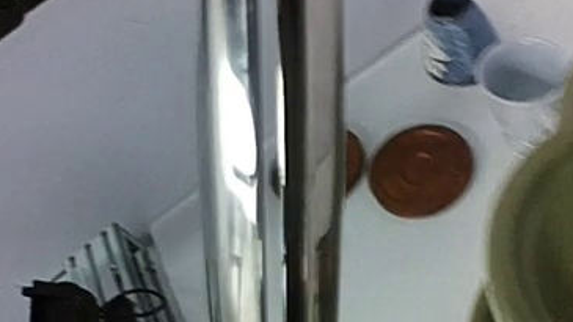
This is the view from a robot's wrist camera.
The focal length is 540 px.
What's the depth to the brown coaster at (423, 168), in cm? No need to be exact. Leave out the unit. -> 53
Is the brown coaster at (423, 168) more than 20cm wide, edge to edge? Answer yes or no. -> no
